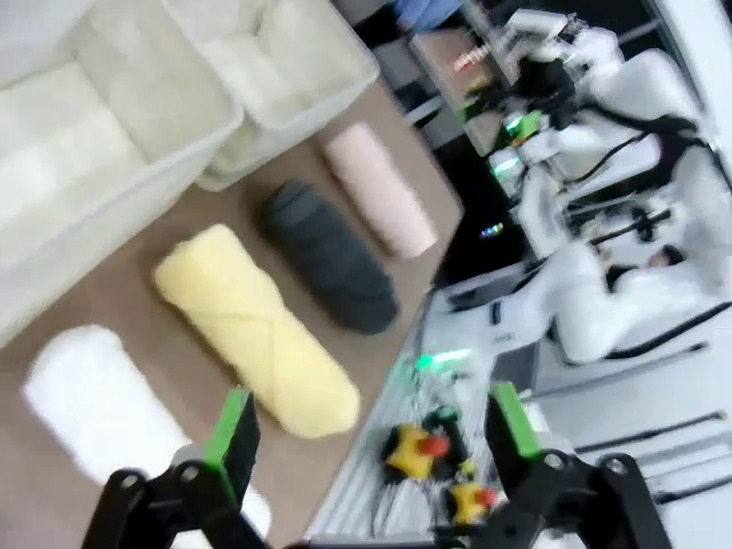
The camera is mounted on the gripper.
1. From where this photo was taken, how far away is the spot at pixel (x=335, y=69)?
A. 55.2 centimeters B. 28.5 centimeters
A. 55.2 centimeters
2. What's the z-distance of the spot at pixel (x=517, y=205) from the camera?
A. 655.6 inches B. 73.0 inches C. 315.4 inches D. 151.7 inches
B. 73.0 inches
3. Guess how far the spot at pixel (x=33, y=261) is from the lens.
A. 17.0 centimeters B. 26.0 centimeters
A. 17.0 centimeters
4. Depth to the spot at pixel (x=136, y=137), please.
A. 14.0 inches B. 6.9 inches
A. 14.0 inches
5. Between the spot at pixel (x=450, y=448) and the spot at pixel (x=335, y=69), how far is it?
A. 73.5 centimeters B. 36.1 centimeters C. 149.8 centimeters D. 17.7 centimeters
A. 73.5 centimeters
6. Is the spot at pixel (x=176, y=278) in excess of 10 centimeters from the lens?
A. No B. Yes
B. Yes
